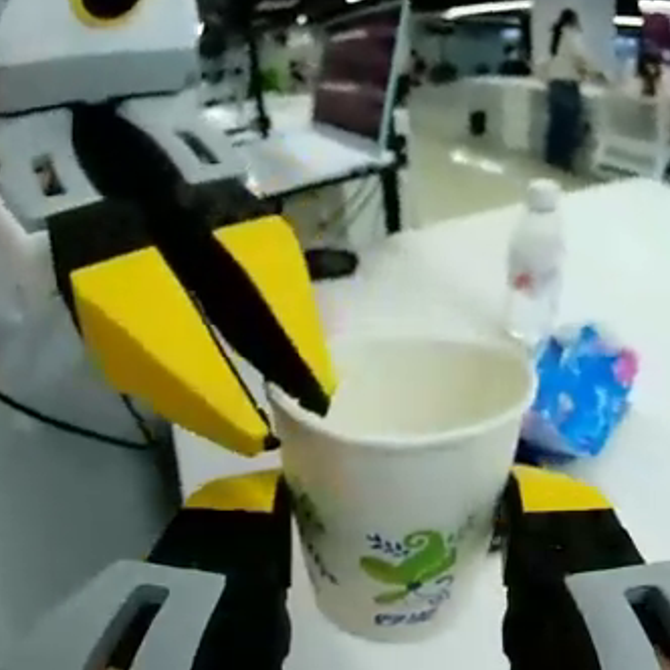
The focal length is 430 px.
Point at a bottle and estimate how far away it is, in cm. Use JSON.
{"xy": [535, 253], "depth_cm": 41.1}
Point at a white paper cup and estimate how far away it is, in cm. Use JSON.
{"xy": [396, 479], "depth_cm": 7.3}
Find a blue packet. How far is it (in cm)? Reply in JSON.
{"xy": [586, 368], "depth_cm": 35.6}
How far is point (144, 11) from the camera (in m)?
0.099
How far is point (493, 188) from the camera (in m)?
3.338
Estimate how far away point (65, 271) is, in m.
0.066
